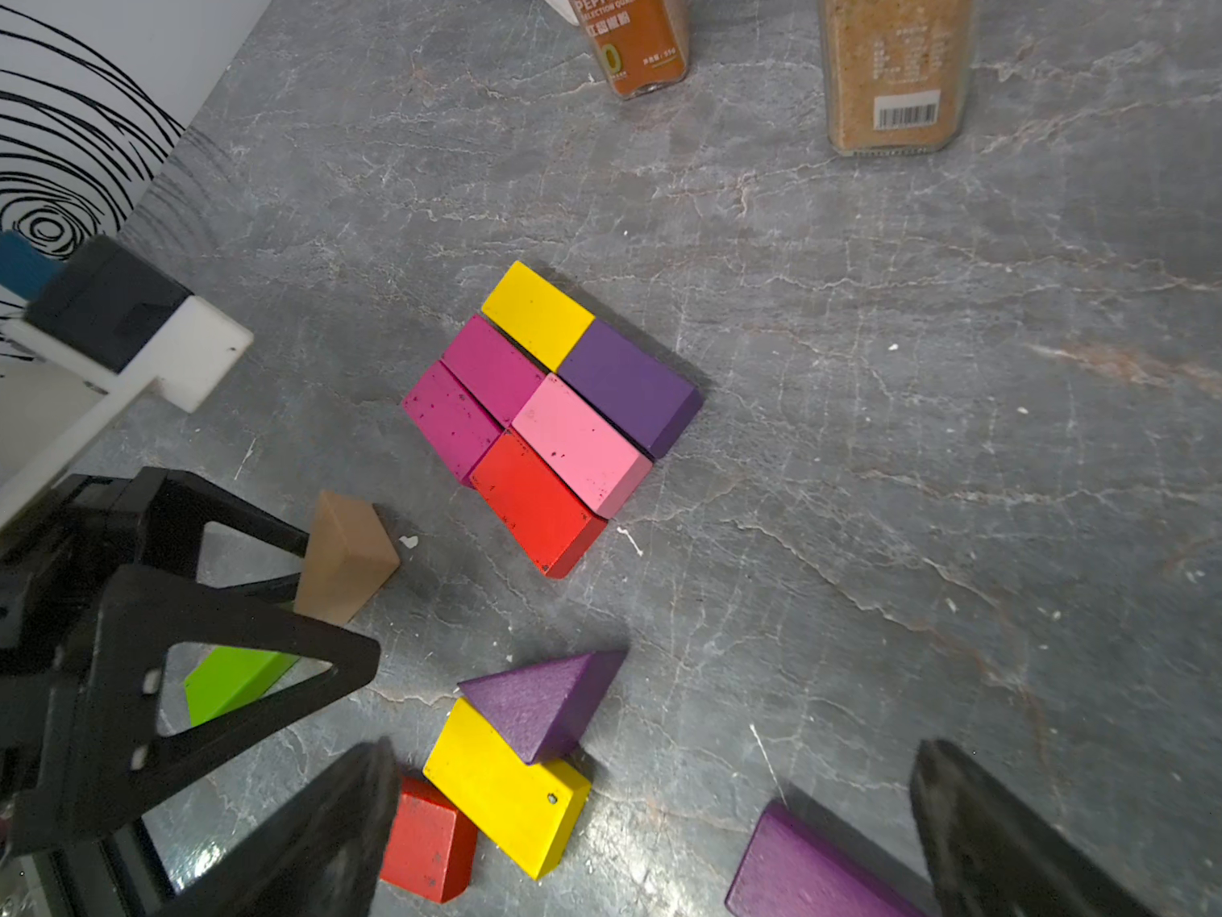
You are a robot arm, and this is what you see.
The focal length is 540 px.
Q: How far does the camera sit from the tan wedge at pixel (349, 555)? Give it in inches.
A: About 9 inches.
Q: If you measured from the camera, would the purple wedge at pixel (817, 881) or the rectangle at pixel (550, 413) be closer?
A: The purple wedge.
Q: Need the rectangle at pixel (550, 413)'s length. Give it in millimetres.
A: About 62 millimetres.
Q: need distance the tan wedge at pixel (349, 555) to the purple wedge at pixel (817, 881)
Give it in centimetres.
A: About 21 centimetres.
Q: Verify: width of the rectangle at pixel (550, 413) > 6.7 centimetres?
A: No.
